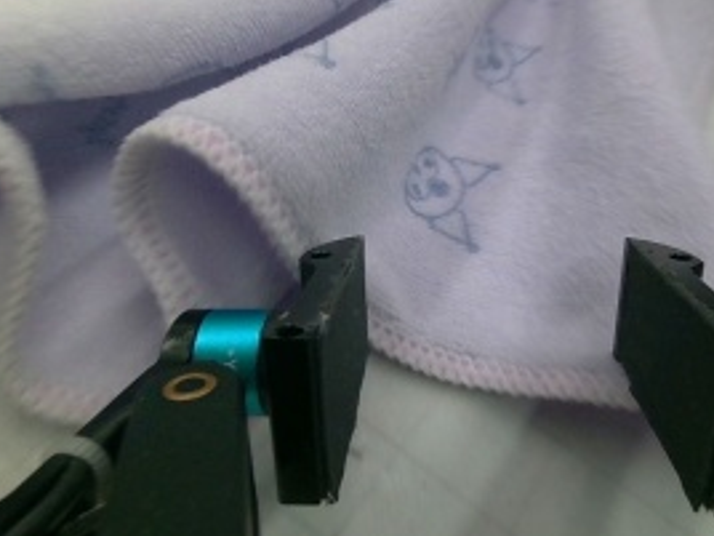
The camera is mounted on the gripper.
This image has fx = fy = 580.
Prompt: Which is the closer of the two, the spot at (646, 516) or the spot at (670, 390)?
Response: The spot at (670, 390)

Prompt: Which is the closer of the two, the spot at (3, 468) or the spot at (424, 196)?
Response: The spot at (3, 468)

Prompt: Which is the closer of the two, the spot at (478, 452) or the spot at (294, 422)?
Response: The spot at (294, 422)

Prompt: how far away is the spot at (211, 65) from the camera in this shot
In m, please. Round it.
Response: About 0.14 metres

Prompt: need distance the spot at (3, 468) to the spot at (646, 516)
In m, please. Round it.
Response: About 0.11 metres

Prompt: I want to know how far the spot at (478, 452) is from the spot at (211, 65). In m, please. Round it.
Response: About 0.11 metres

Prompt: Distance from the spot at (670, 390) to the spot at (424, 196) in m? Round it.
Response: About 0.07 metres

